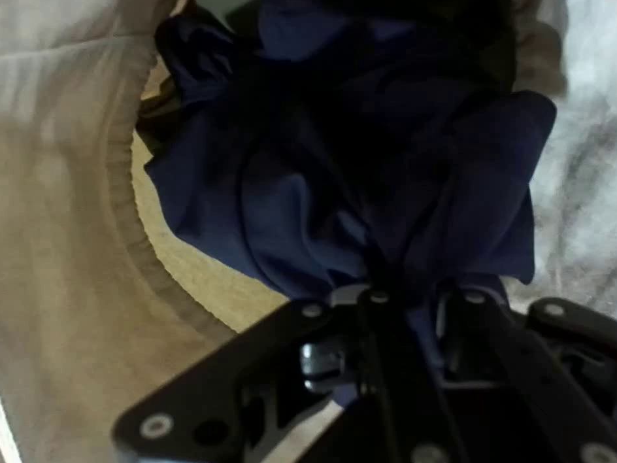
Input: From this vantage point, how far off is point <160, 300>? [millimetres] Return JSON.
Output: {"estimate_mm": 415}
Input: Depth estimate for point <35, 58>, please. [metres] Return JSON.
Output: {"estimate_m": 0.203}
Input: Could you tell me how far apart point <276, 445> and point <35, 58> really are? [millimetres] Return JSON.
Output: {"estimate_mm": 187}
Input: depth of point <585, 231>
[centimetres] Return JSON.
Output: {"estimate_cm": 21.9}
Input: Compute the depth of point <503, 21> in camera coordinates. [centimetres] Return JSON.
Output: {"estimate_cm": 30.8}
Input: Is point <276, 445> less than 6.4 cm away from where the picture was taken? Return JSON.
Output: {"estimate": false}
